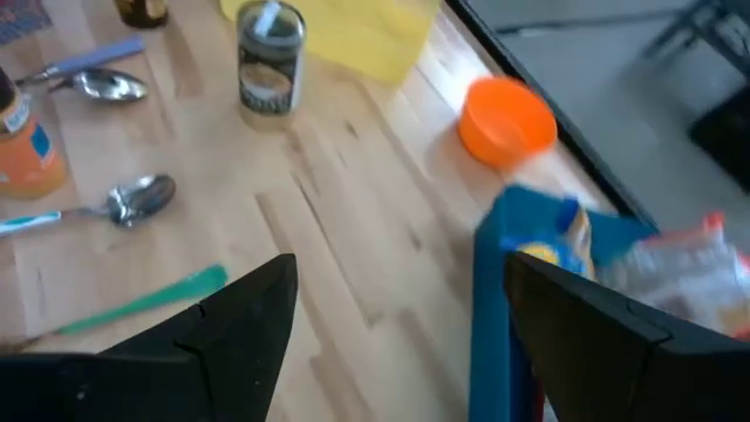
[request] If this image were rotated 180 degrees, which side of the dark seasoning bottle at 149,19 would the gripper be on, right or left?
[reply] Left
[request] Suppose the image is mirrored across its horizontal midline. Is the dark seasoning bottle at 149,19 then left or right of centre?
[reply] Left
